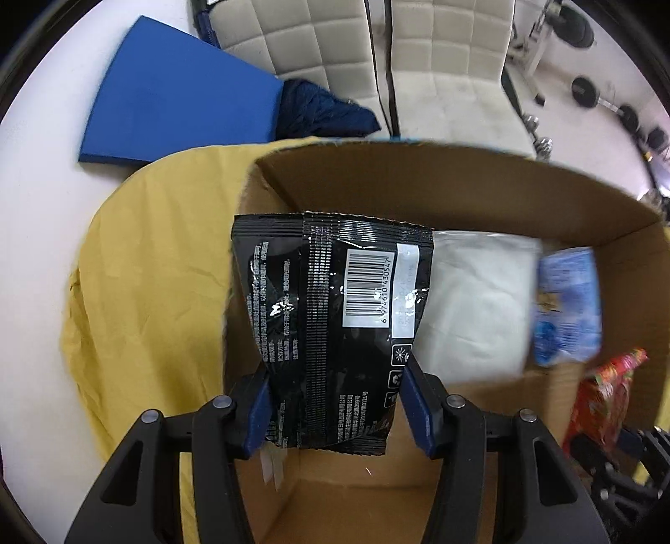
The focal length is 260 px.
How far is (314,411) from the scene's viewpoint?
95 mm

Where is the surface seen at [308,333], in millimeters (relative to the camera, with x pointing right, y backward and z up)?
(-9, -89, -17)

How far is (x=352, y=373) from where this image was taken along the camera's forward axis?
0.09m

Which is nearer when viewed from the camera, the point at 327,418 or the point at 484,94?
the point at 327,418

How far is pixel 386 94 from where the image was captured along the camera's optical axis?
595 millimetres

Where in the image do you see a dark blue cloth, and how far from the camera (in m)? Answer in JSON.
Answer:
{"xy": [323, 109], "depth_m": 0.544}

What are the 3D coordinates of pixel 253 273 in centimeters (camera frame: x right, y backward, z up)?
(-2.7, -8.4, 0.4)

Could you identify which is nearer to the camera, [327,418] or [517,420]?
[517,420]

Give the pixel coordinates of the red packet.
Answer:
(607,389)

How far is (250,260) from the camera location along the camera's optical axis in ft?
0.28

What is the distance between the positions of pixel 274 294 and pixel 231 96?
0.59 metres

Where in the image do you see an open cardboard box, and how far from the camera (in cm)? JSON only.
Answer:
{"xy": [461, 188], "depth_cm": 12.9}

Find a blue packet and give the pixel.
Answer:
(570, 301)

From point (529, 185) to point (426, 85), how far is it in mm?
753

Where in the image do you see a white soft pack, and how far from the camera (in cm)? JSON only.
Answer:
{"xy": [473, 301], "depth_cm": 13.5}

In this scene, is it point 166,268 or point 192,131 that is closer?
point 166,268

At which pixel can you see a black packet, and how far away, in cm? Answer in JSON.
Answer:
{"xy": [331, 310], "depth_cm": 8.8}

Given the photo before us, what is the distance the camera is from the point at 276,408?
3.69 inches

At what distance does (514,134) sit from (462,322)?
0.73m

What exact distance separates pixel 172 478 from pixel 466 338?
0.508 ft

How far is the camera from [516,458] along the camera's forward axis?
0.161ft

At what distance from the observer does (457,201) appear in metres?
0.14

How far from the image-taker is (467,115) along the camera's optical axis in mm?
544
